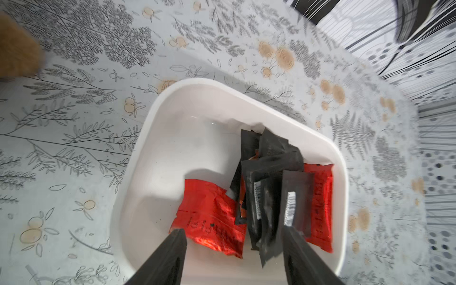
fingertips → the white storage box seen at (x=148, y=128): 92 mm
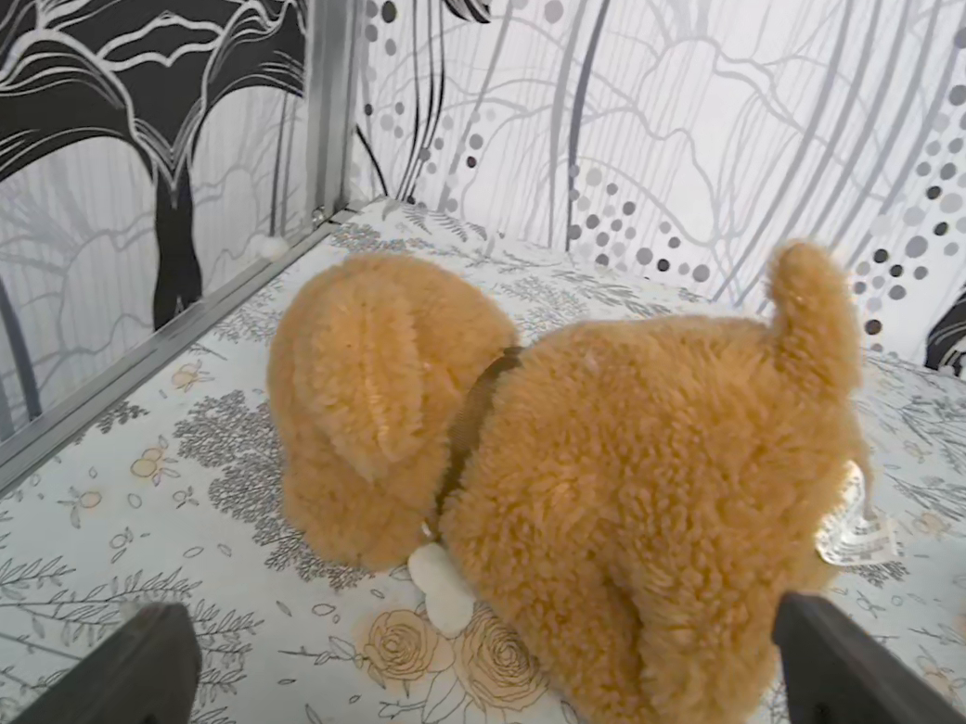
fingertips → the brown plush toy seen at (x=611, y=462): 110 mm
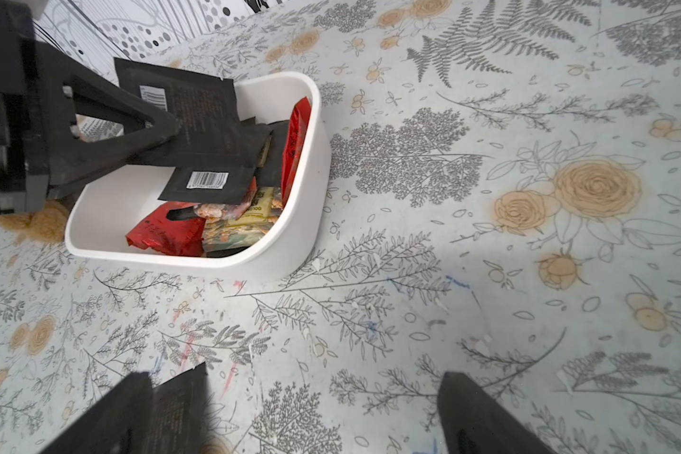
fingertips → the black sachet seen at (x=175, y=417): 177 mm
